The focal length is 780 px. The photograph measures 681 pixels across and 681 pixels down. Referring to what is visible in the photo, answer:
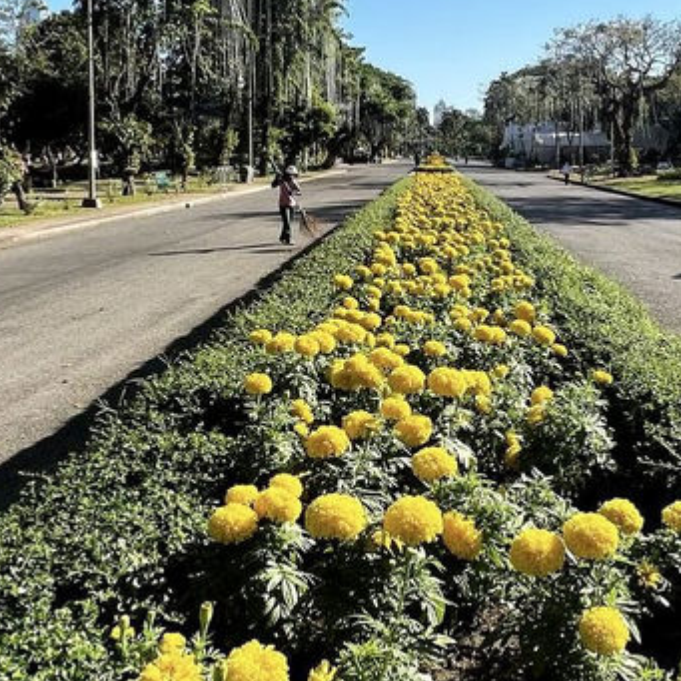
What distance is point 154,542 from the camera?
2.53 metres

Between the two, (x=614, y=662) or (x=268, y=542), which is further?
(x=268, y=542)

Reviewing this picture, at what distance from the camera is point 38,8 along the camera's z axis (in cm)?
2881

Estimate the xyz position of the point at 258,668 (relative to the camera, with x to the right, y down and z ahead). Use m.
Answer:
(-0.15, 0.61, 1.51)

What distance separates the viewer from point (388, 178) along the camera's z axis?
47.0 m

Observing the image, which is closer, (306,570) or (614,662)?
(614,662)

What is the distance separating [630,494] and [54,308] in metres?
8.66

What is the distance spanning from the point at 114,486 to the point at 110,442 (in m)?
0.47

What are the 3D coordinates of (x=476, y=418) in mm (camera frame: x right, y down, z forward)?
(650, 367, 3663)

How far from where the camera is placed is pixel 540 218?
22.8 m

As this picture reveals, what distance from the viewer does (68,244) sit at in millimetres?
18411

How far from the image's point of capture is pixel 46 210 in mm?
25364

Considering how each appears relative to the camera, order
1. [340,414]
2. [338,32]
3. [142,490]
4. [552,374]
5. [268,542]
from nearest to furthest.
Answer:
[268,542], [142,490], [340,414], [552,374], [338,32]

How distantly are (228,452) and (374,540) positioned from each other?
1.06m

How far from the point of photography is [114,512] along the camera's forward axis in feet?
8.68

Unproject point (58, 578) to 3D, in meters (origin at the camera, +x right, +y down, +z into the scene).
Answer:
(-0.79, 0.67, 2.34)

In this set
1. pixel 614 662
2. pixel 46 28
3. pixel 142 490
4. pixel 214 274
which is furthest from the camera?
pixel 46 28

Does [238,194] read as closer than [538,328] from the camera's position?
No

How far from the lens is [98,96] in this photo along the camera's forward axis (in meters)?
35.5

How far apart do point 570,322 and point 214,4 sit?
122 ft

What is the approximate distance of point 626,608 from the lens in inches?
84.8

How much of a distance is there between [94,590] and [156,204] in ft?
92.2

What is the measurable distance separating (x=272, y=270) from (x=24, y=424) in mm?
7422
